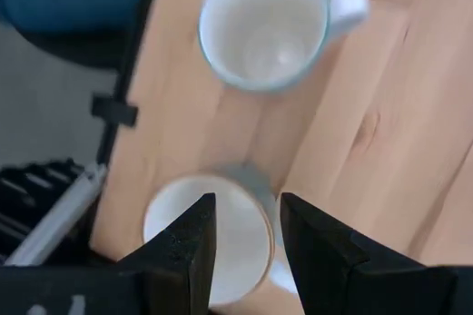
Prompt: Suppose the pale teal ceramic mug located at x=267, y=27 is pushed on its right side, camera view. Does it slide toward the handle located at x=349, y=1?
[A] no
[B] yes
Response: A

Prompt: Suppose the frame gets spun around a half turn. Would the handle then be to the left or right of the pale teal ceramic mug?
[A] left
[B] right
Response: A

